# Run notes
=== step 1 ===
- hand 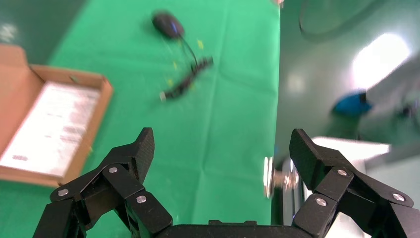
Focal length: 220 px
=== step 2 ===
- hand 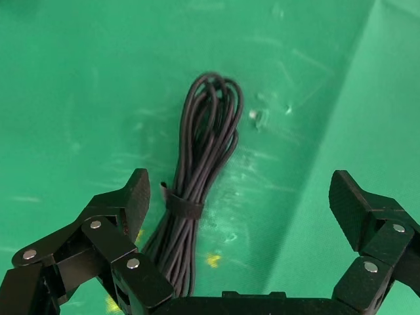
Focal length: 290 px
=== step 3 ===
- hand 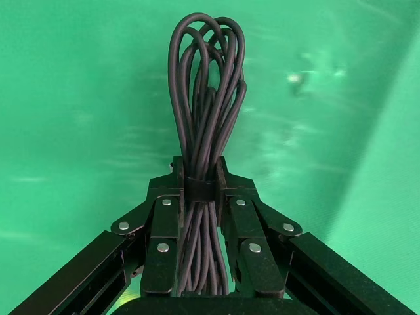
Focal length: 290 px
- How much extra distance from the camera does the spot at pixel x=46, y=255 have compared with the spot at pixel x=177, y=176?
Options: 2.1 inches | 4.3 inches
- 2.1 inches
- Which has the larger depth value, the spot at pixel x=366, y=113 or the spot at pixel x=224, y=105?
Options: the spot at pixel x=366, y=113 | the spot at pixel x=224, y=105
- the spot at pixel x=366, y=113
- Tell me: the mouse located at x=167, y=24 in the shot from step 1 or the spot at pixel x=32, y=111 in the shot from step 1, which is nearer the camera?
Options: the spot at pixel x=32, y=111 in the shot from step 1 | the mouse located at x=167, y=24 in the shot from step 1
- the spot at pixel x=32, y=111 in the shot from step 1
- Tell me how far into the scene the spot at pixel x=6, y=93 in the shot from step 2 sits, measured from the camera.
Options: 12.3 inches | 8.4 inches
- 8.4 inches
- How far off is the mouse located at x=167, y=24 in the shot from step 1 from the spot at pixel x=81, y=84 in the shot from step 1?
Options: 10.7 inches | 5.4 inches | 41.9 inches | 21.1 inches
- 10.7 inches
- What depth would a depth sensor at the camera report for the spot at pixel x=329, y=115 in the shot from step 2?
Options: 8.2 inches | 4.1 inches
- 8.2 inches
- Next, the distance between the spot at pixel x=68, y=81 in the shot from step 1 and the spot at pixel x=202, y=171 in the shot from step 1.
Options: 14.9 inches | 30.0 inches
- 14.9 inches
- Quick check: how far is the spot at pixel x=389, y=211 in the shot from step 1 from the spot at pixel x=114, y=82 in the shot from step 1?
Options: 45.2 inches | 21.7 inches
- 21.7 inches
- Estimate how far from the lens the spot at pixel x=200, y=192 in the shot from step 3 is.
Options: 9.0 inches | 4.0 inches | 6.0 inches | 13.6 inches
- 6.0 inches
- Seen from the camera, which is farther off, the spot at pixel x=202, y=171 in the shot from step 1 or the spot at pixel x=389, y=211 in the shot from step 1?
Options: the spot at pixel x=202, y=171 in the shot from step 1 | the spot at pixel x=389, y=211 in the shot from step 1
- the spot at pixel x=202, y=171 in the shot from step 1
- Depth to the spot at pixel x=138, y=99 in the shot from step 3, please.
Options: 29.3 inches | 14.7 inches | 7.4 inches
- 7.4 inches
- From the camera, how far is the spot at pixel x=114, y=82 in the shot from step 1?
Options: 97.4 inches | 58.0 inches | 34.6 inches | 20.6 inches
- 20.6 inches
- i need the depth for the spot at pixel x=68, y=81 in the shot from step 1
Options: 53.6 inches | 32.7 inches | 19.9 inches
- 19.9 inches
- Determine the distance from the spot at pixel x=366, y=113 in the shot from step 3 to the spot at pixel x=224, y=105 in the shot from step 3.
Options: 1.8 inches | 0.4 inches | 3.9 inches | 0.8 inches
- 3.9 inches
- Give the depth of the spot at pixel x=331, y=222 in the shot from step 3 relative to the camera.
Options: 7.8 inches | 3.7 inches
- 7.8 inches
